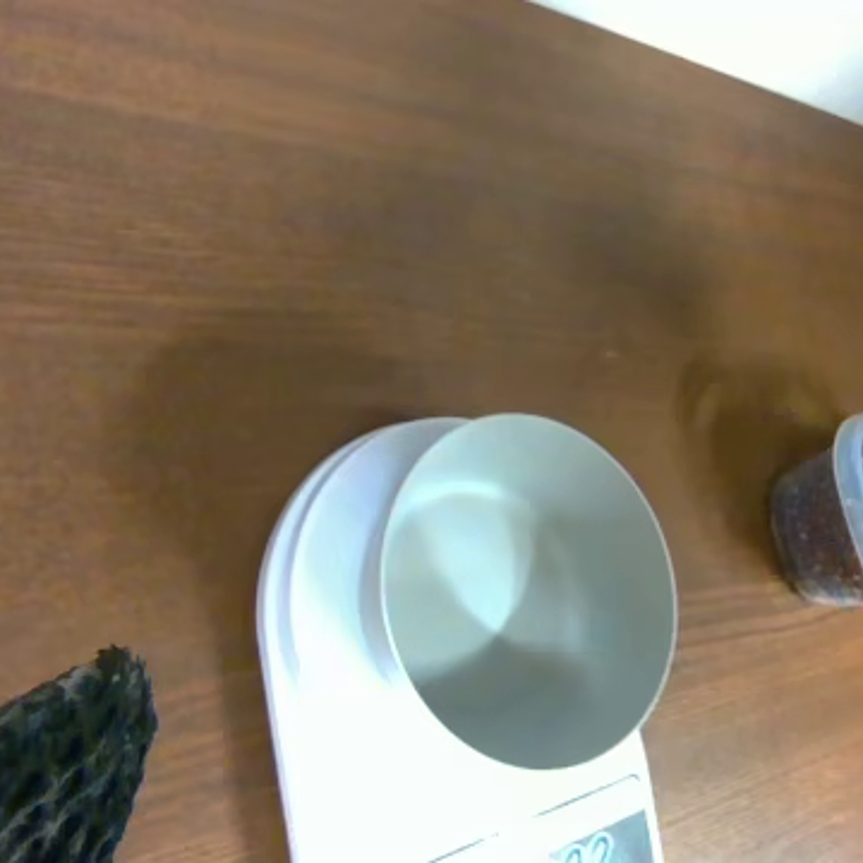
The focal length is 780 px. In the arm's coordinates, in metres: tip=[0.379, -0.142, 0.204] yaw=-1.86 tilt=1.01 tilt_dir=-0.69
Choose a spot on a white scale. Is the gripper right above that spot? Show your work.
White scale: pixel (394, 794)
Spot straight below the gripper: (186, 756)
Error right in the image ≈ 0.067 m
Error up in the image ≈ -0.011 m
Image right, in the arm's axes = (cos(yaw), sin(yaw)) = (cos(-1.86), sin(-1.86)) = (-0.285, -0.958)
Image up, in the arm's axes = (-sin(yaw), cos(yaw)) = (0.958, -0.285)
Move = error right · image right + error up · image up = 0.067 · (-0.285, -0.958) + (-0.011) · (0.958, -0.285) = (-0.030, -0.061) m
Target = tip + move = (0.379, -0.142) + (-0.030, -0.061) = (0.349, -0.203) m
Distance to move = √((-0.030)² + (-0.061)²) = 0.068 m
Lined up (within 0.02 m)? 0.068 ≥ 0.02, so no
